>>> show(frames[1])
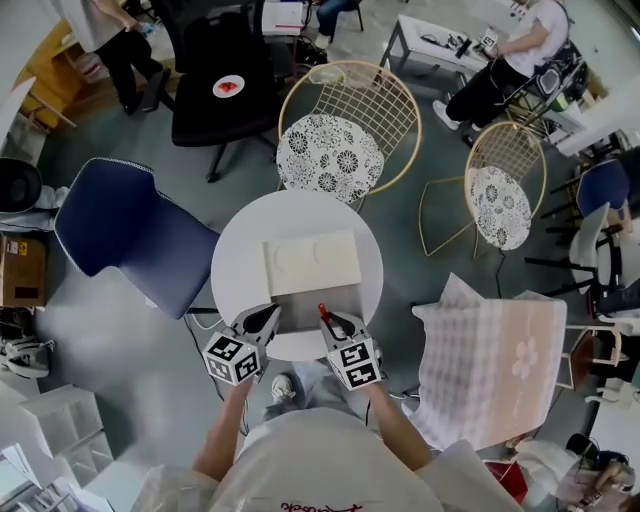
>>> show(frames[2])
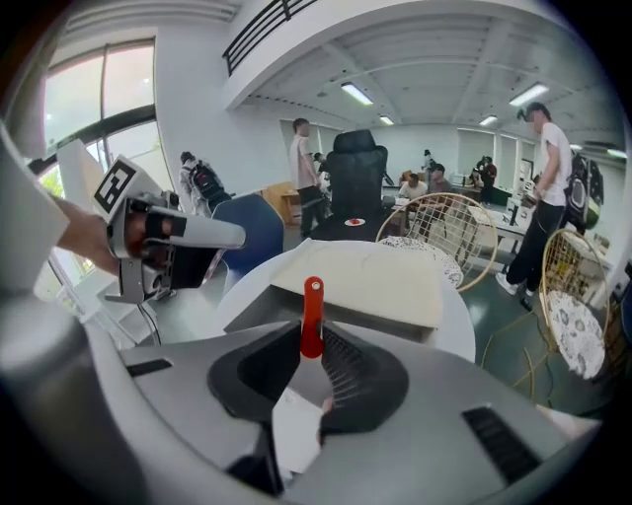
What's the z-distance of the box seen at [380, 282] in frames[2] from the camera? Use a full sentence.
The distance from the camera to the box seen at [380, 282] in frames[2] is 0.20 metres.

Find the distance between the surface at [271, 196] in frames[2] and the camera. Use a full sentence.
In camera coordinates, the surface at [271, 196] in frames[2] has a depth of 3.01 metres.

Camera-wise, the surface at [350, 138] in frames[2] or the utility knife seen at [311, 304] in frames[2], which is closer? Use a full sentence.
From the camera's viewpoint, the closer of the surface at [350, 138] in frames[2] and the utility knife seen at [311, 304] in frames[2] is the utility knife seen at [311, 304] in frames[2].

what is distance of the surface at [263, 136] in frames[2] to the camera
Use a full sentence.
The z-distance from the camera to the surface at [263, 136] in frames[2] is 2.58 metres.

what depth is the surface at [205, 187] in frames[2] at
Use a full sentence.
Seen from the camera, the surface at [205, 187] in frames[2] lies at a depth of 1.35 metres.

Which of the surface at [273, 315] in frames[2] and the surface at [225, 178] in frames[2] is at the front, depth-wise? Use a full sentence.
For the surface at [273, 315] in frames[2] versus the surface at [225, 178] in frames[2], closer to the camera is the surface at [273, 315] in frames[2].

